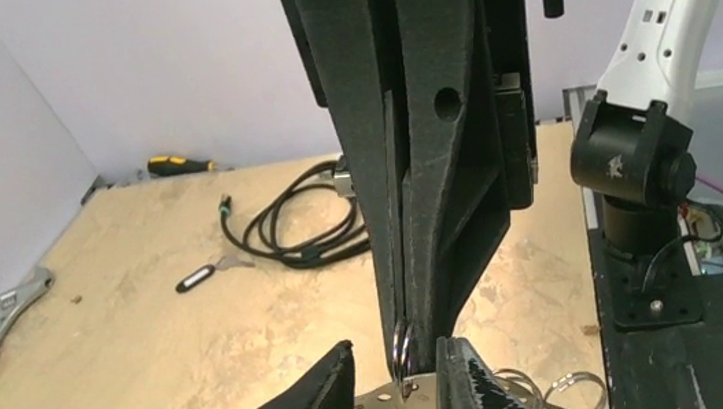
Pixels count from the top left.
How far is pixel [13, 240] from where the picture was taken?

0.848m

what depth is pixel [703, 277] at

0.461m

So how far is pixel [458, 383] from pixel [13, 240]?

0.881m

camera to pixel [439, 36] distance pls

0.163m

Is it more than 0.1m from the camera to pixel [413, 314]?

Yes

